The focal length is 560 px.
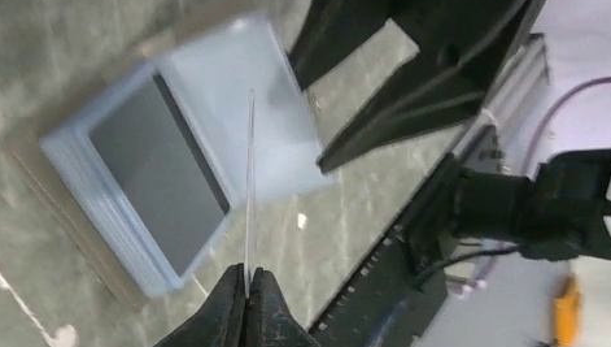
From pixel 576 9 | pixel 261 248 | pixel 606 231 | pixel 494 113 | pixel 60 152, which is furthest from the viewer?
pixel 576 9

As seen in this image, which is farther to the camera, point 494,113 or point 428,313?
point 494,113

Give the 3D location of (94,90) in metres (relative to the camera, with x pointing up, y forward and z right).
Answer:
(0.038, 0.258, -0.098)

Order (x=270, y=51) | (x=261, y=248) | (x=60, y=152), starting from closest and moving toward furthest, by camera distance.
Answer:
(x=60, y=152), (x=270, y=51), (x=261, y=248)

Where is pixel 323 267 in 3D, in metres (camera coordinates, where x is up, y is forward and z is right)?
(-0.068, 0.405, 0.013)

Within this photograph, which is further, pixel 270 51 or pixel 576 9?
pixel 576 9

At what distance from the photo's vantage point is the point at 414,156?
0.496m

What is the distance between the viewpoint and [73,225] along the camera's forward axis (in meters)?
0.252

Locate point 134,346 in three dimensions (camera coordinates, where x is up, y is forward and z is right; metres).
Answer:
(-0.090, 0.283, -0.090)

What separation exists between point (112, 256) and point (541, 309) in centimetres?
74.4

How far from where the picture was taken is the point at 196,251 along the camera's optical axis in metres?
0.280

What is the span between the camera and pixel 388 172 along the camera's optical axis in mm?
465

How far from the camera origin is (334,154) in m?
0.255

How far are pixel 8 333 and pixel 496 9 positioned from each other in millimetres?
233

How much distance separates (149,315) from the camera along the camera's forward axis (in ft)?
0.949

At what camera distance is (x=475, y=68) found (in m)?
0.238

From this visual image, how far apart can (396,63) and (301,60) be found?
0.714ft

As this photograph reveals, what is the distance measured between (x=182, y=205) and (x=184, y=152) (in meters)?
0.026

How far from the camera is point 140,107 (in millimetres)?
252

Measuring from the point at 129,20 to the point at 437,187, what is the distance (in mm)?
334

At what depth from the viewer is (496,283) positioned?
67.7cm

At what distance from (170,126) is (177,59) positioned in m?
0.032
